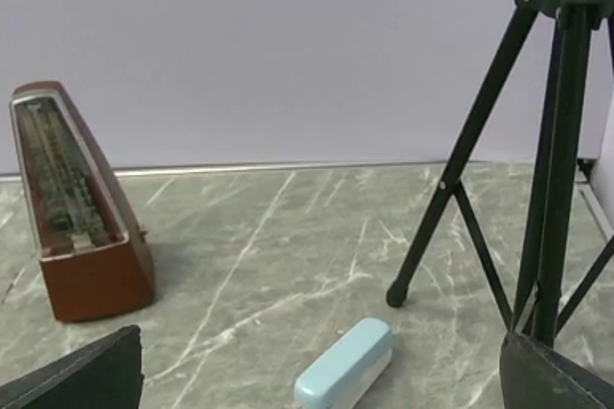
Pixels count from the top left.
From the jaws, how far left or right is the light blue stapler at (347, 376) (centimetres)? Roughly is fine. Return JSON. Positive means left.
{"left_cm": -1}
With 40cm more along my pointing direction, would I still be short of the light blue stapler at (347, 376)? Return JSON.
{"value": false}
